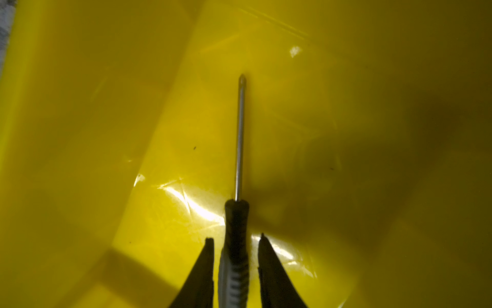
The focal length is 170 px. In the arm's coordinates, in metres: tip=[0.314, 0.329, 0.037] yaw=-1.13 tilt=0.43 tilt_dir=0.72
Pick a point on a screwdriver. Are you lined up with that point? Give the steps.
Screwdriver: at (235, 227)
Going straight down, the gripper lands at: (243, 242)
Gap right in the picture ≈ -0.005 m
Gap up in the picture ≈ 0.009 m
Picture right, in the arm's axes = (cos(yaw), sin(yaw)) = (cos(-1.13), sin(-1.13)) = (0.427, -0.904)
Picture up, in the arm's axes = (-sin(yaw), cos(yaw)) = (0.904, 0.427)
Move = gap right × picture right + gap up × picture up = -0.005 × (0.427, -0.904) + 0.009 × (0.904, 0.427) = (0.006, 0.008) m
Goal = tip + move = (0.314, 0.329) + (0.006, 0.008) = (0.320, 0.337) m
Length of the move = √(0.006² + 0.008²) = 0.010 m
Lined up (within 0.02 m)? 0.010 < 0.02, so yes
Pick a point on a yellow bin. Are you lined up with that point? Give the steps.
Yellow bin: at (80, 106)
Going straight down, the gripper lands at: (243, 242)
Gap right in the picture ≈ -0.064 m
Gap up in the picture ≈ 0.069 m
Picture right, in the arm's axes = (cos(yaw), sin(yaw)) = (cos(-1.13), sin(-1.13)) = (0.427, -0.904)
Picture up, in the arm's axes = (-sin(yaw), cos(yaw)) = (0.904, 0.427)
Move = gap right × picture right + gap up × picture up = -0.064 × (0.427, -0.904) + 0.069 × (0.904, 0.427) = (0.035, 0.087) m
Goal = tip + move = (0.314, 0.329) + (0.035, 0.087) = (0.349, 0.416) m
Length of the move = √(0.035² + 0.087²) = 0.094 m
Lined up (within 0.02 m)? 0.094 ≥ 0.02, so no
